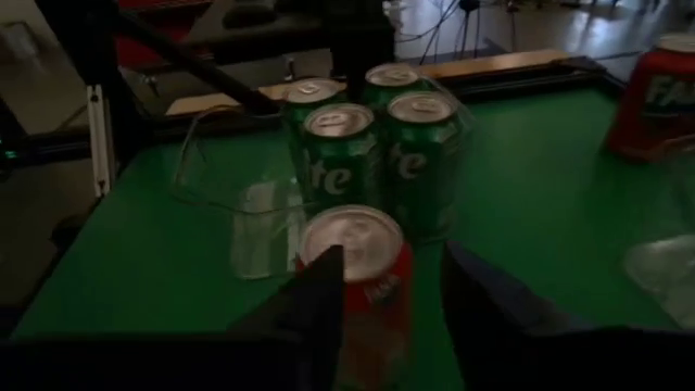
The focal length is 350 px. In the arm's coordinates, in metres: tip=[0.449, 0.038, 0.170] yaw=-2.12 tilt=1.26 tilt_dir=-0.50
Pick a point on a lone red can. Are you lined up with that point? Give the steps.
Lone red can: at (357, 261)
Where the gripper would land, going straight down: below the image
Gap right in the image ~ -0.014 m
Gap up in the image ~ 0.044 m
Image right, in the arm's axes = (cos(yaw), sin(yaw)) = (cos(-2.12), sin(-2.12)) = (-0.522, -0.853)
Image up, in the arm's axes = (-sin(yaw), cos(yaw)) = (0.853, -0.522)
Move = gap right * image right + gap up * image up = -0.014 * (-0.522, -0.853) + 0.044 * (0.853, -0.522) = (0.045, -0.011) m
New position = tip + move = (0.449, 0.038) + (0.045, -0.011) = (0.494, 0.027) m
Length of the move = sqrt(0.045**2 + (-0.011)**2) = 0.046 m
Lined up (within 0.02 m)? 0.046 >= 0.02, so no
